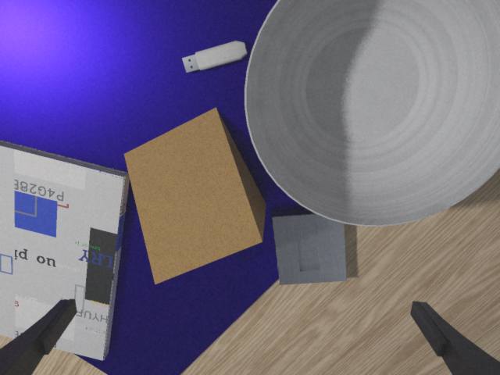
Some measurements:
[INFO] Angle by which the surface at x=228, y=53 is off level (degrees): 0°
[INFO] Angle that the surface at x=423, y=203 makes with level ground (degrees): 84°
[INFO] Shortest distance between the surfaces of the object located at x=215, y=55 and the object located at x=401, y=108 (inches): 1.2 inches
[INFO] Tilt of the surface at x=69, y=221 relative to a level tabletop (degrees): 0°
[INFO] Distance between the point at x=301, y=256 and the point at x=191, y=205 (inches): 4.8 inches
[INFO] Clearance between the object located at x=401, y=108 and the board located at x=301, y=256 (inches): 1.4 inches
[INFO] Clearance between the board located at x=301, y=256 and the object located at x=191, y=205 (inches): 0.4 inches
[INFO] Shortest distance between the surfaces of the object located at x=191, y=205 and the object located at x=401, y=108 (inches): 1.3 inches
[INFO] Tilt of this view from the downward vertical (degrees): 21°
